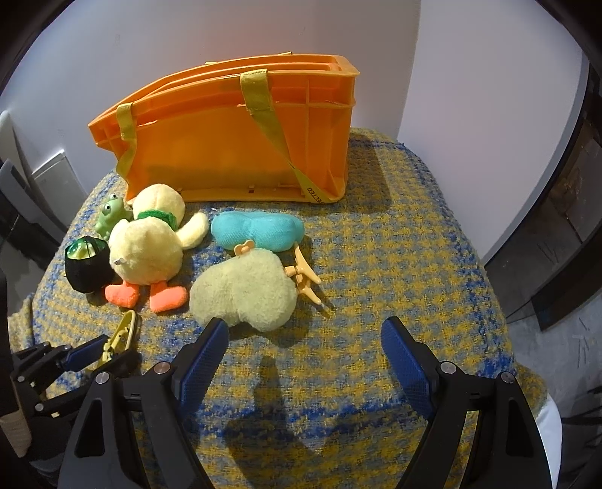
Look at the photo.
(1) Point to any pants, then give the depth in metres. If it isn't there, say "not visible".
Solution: not visible
